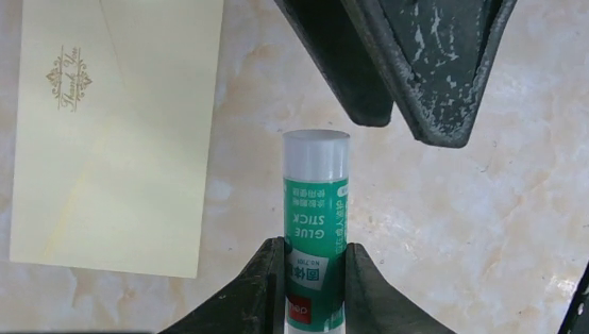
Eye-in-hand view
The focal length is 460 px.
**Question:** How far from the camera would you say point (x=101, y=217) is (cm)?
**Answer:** 27.8cm from the camera.

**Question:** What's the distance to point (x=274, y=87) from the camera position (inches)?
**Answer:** About 10.9in.

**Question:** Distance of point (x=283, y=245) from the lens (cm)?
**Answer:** Depth: 13.7cm.

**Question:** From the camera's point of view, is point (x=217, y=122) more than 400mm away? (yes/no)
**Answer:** No

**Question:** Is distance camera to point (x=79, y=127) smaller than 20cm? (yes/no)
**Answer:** No

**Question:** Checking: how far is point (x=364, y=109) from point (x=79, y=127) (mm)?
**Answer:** They're about 197mm apart.

